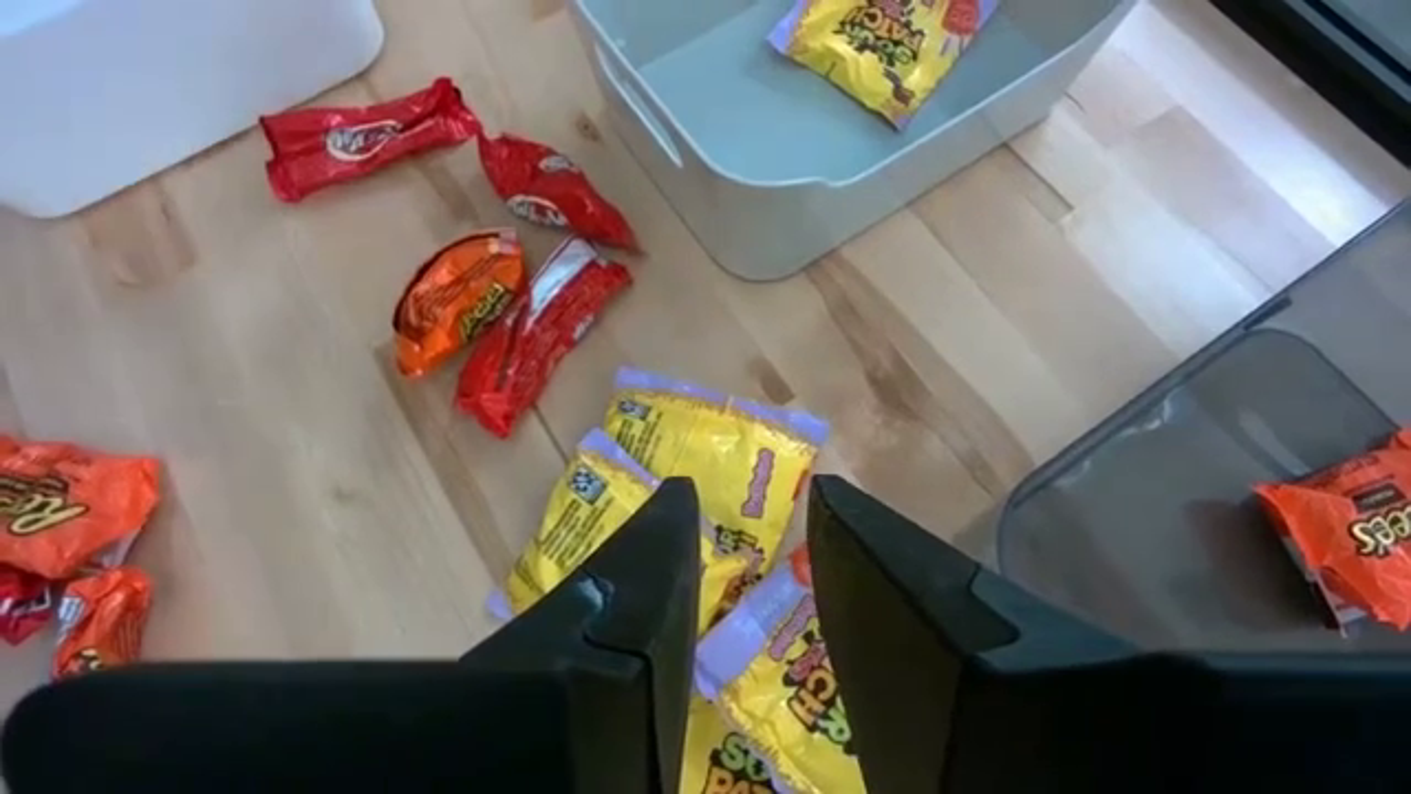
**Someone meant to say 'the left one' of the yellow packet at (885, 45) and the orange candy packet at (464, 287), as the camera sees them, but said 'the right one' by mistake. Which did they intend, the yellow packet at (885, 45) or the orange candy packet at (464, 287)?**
the orange candy packet

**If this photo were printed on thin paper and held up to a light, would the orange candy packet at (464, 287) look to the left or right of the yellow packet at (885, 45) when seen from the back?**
right

